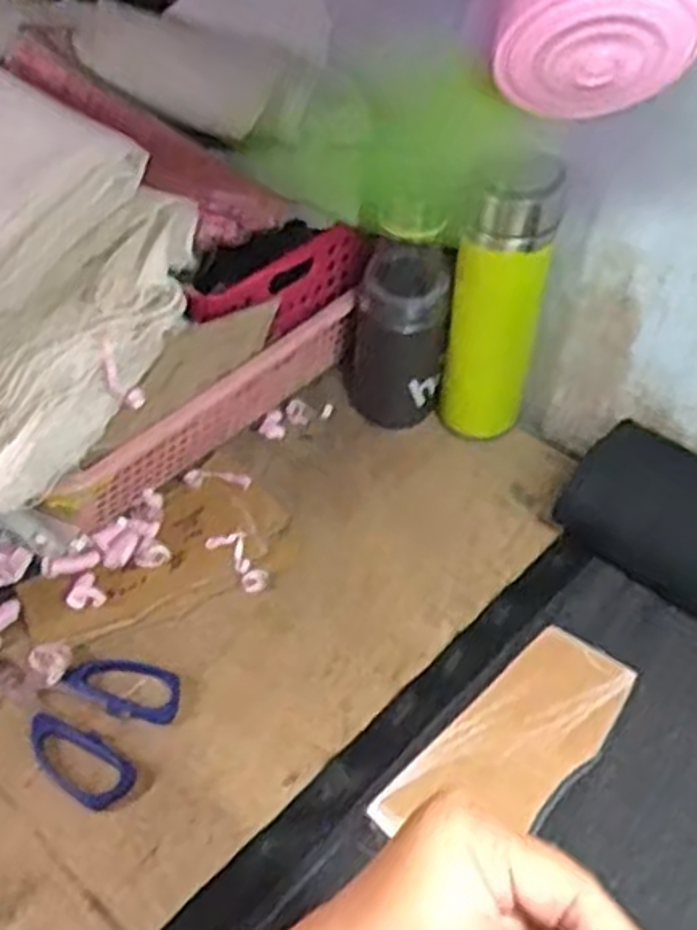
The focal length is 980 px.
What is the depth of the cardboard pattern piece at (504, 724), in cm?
61.8
